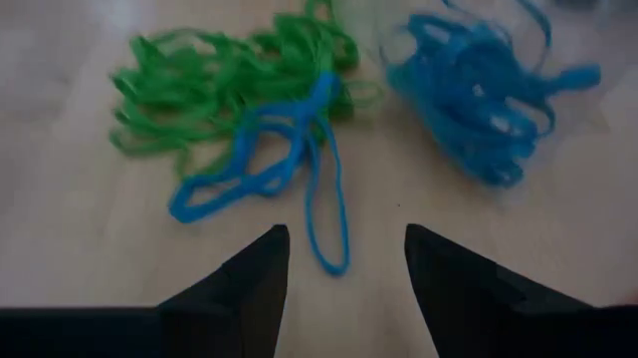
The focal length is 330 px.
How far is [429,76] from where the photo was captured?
0.152 meters

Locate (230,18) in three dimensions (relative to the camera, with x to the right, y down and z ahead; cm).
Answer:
(-6.2, -11.3, 22.9)

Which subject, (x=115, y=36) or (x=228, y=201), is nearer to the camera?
(x=228, y=201)

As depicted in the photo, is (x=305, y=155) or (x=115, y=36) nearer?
(x=305, y=155)

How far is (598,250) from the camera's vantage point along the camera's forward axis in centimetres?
13.9

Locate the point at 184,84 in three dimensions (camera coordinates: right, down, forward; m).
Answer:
(-0.071, -0.050, 0.172)

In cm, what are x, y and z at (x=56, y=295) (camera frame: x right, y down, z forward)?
(-10.7, 4.8, 13.2)

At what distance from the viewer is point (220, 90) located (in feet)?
0.572

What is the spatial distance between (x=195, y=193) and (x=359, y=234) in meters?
0.080

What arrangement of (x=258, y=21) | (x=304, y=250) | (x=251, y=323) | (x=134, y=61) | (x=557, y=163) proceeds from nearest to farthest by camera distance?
(x=251, y=323)
(x=304, y=250)
(x=557, y=163)
(x=134, y=61)
(x=258, y=21)

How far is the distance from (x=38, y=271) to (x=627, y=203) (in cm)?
26.6

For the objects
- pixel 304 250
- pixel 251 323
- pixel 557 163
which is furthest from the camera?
pixel 557 163

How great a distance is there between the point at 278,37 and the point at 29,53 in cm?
16.5

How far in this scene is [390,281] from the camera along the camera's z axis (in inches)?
5.24

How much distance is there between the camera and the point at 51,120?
0.181m

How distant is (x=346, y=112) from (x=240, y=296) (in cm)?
13.5

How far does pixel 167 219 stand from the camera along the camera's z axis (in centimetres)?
14.9

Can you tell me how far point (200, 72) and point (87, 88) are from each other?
77 mm

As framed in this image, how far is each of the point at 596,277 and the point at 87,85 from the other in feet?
0.918

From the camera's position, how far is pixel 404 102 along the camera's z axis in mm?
186

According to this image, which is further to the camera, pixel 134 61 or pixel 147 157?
pixel 134 61

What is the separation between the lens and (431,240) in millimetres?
91

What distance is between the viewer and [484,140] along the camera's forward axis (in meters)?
0.142
